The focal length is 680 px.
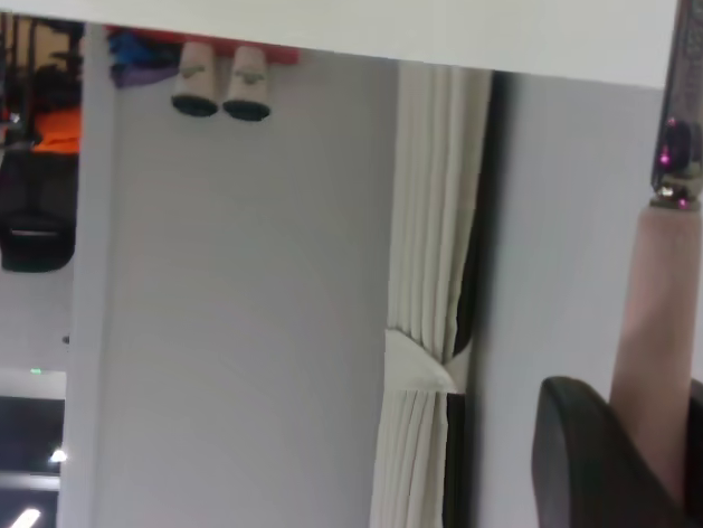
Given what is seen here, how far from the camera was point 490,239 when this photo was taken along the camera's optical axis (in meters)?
1.08

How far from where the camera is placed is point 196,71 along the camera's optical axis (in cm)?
128.3

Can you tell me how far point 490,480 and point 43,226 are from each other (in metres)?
2.49

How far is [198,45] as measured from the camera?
128.6 centimetres

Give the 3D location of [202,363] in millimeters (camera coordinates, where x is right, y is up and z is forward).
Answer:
(-301, -201, 1391)

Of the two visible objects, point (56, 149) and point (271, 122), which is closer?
point (271, 122)

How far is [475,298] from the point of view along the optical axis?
1.12 meters

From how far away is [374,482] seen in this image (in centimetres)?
121.8

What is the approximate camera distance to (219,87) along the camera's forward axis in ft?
4.33

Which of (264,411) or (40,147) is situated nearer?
(264,411)

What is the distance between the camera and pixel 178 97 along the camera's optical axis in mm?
1304

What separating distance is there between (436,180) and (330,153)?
1.121 feet

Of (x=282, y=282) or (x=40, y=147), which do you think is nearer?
(x=282, y=282)

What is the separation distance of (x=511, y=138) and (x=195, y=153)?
0.66 meters

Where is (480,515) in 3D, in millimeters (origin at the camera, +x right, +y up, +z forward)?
(199, -389, 1061)

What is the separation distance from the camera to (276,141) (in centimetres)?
137.1

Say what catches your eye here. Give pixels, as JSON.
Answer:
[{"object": "pink spoon", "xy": [659, 319]}]

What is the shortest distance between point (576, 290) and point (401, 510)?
587 mm
